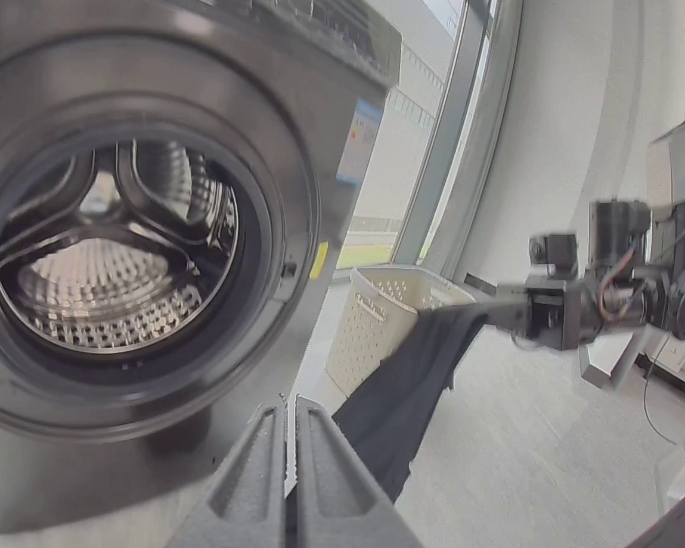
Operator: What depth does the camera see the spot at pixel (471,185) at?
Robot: 206.3 centimetres
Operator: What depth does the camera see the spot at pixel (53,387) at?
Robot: 22.8 centimetres
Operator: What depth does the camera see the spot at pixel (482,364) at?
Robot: 135.2 centimetres
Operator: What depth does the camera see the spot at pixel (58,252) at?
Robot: 39.0 centimetres
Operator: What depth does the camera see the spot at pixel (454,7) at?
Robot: 153.5 centimetres
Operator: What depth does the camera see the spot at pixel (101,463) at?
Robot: 31.0 centimetres
